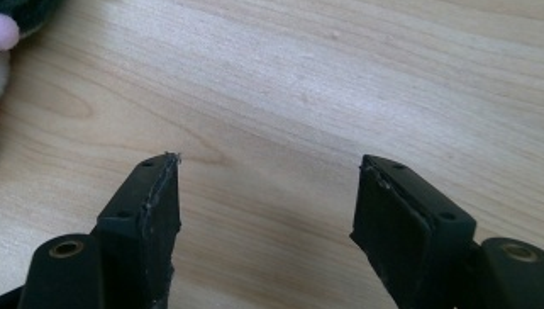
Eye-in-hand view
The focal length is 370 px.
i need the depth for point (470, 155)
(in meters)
About 0.138 m
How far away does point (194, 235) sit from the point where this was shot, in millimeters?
About 121 mm
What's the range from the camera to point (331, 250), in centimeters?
About 12.6 cm
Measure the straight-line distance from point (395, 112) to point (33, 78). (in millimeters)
About 128 mm
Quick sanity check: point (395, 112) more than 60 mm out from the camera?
Yes
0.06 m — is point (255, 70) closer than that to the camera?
No
